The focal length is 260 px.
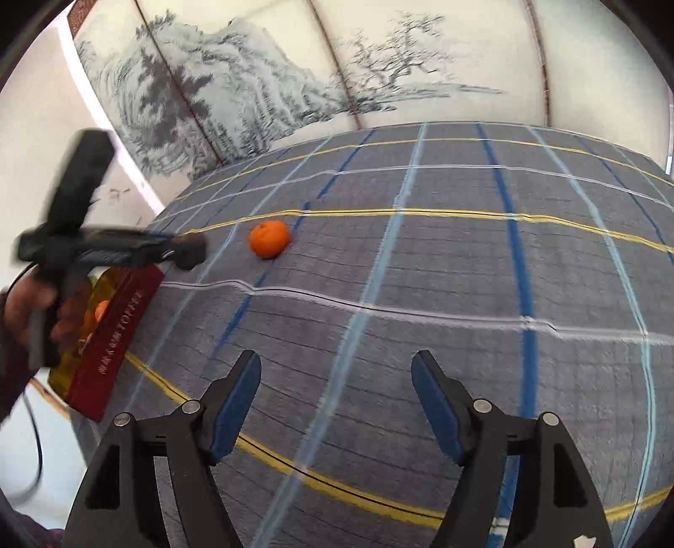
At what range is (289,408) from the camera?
0.138 meters

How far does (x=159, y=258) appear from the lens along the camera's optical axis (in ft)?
0.544

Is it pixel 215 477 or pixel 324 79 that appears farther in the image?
pixel 324 79

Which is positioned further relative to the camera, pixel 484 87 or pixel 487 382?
pixel 484 87

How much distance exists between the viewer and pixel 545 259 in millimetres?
141

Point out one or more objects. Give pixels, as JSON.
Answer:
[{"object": "box", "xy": [114, 337]}]

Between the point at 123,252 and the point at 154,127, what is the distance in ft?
3.147

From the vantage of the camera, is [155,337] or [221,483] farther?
[155,337]

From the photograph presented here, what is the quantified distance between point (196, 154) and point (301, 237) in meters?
0.811

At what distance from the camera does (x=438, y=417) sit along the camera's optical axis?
0.246 feet

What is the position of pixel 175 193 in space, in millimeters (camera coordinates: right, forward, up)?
(-705, 931, 408)

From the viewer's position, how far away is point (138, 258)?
5.61 inches

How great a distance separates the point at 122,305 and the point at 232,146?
0.679 metres

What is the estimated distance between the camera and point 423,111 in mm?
488

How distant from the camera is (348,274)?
7.69 inches

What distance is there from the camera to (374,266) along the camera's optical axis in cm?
19.3

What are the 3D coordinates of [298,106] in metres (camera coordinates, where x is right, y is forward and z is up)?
(-0.099, 0.575, 0.485)

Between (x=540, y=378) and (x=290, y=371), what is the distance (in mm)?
146
